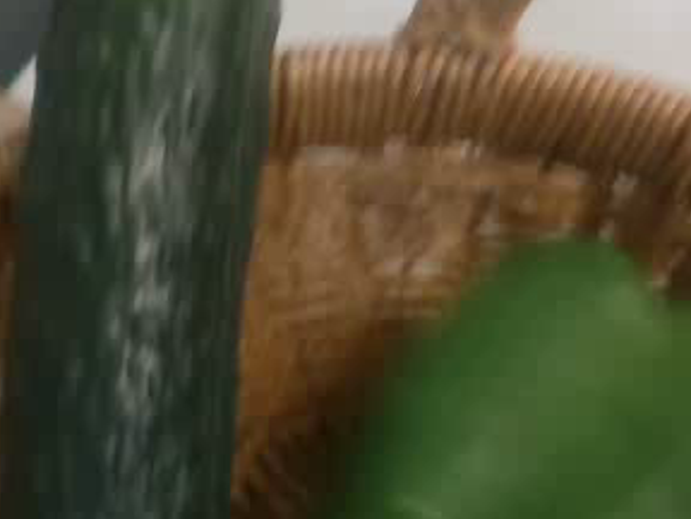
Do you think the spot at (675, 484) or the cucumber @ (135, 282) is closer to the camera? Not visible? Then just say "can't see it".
cucumber @ (135, 282)
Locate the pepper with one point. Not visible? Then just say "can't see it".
(538, 476)
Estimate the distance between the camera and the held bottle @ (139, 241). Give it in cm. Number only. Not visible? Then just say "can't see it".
can't see it
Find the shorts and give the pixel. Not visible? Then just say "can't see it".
can't see it
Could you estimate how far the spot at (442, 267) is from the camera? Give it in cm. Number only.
30.0
